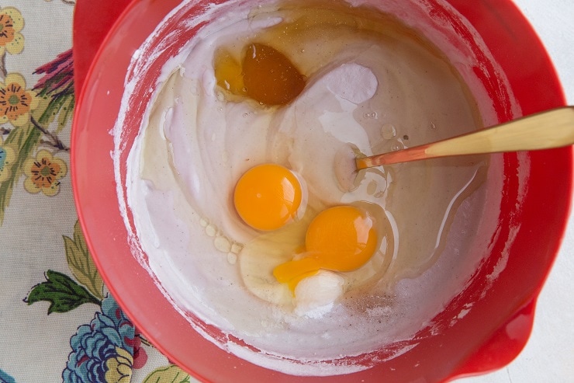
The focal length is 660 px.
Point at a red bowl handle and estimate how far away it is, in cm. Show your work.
Location: (501, 344)
Endpoints: (456, 378), (535, 307)
Apparent size = √((535 − 456)² + (378 − 307)²) = 106 px
Actual size ≈ 5.1 cm
Distance = focal length × actual size ÷ apparent size = 660 × 5.1 ÷ 106 = 31.8 cm
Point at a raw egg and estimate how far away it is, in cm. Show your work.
Location: (333, 245)
Endpoints: (277, 280), (371, 219)
Apparent size = √((371 − 277)² + (280 − 219)²) = 112 px
Actual size ≈ 6.5 cm
Distance = focal length × actual size ÷ apparent size = 660 × 6.5 ÷ 112 = 38.3 cm
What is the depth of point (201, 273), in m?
0.39
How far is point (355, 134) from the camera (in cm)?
38.8
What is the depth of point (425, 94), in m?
0.39
